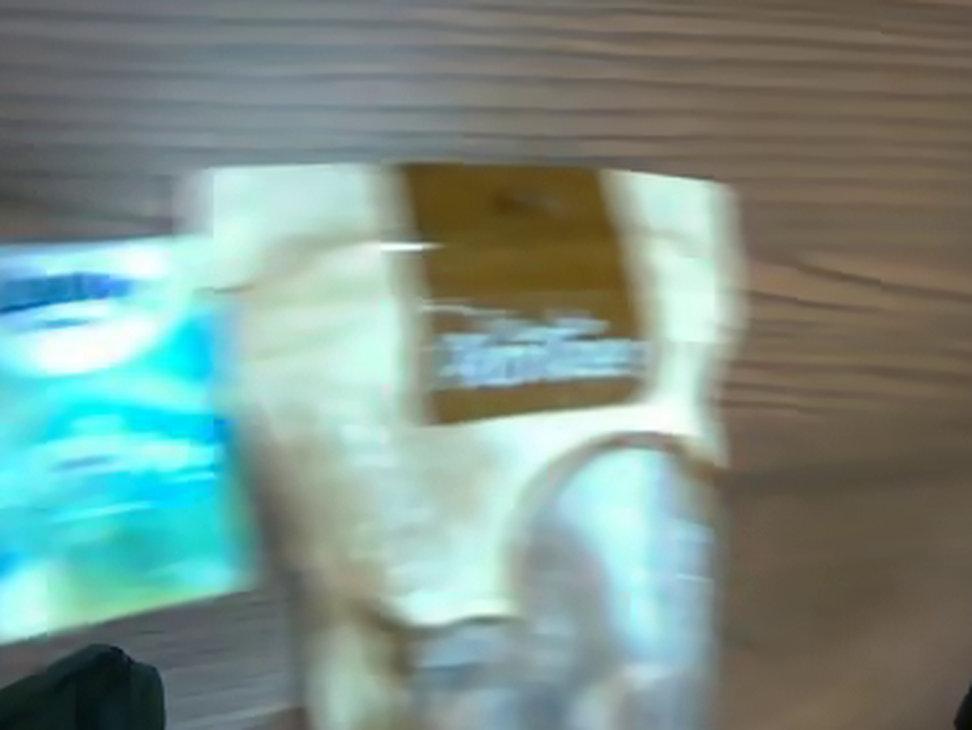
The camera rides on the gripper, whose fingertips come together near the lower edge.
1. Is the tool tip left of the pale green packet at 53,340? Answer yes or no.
No.
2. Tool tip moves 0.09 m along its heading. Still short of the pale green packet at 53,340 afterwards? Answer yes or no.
No.
